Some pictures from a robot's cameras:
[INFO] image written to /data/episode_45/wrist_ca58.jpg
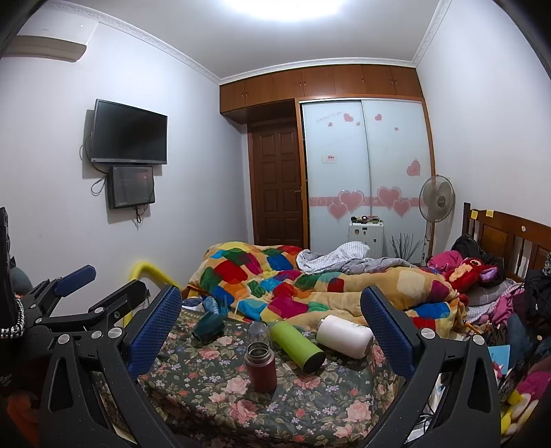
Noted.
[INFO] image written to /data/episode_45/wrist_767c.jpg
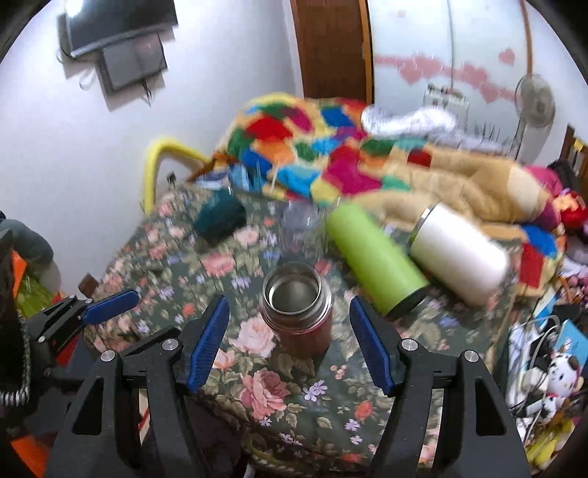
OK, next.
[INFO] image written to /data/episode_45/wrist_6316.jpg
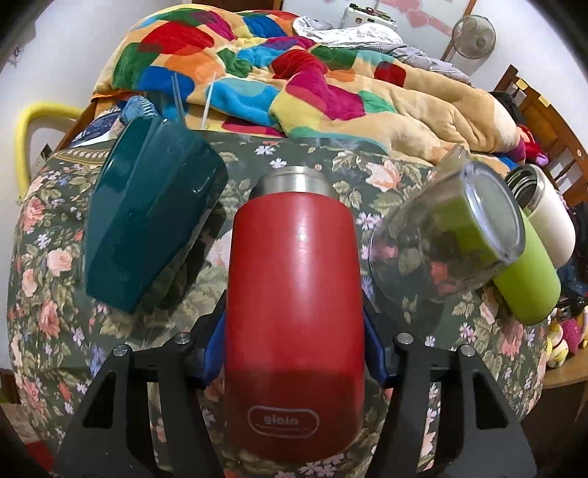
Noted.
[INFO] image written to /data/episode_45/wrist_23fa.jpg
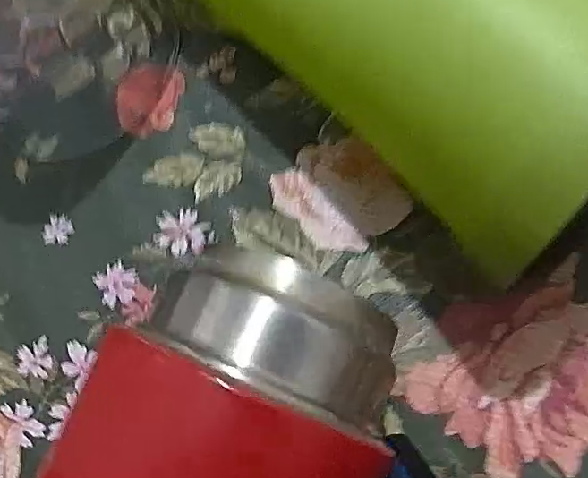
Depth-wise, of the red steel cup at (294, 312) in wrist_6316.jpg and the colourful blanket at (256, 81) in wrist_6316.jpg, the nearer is the red steel cup.
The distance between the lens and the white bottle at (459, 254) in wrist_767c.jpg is 214 mm.
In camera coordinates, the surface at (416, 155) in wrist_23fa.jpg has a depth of 108 mm.
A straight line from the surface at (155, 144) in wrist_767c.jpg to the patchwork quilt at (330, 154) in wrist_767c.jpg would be 1067 mm long.
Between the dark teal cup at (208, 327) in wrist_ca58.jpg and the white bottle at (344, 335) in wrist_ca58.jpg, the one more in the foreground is the white bottle.
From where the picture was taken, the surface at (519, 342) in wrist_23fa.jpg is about 127 mm away.
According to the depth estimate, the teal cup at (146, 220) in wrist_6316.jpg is 77 mm from the camera.
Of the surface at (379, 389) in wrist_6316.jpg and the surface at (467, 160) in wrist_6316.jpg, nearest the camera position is the surface at (467, 160) in wrist_6316.jpg.
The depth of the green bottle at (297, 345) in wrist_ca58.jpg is 447 mm.
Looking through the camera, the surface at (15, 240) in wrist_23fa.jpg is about 160 mm away.
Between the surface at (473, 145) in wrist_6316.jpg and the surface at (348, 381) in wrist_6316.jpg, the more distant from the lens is the surface at (473, 145) in wrist_6316.jpg.
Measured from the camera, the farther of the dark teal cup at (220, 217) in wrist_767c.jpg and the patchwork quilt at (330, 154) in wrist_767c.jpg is the patchwork quilt.
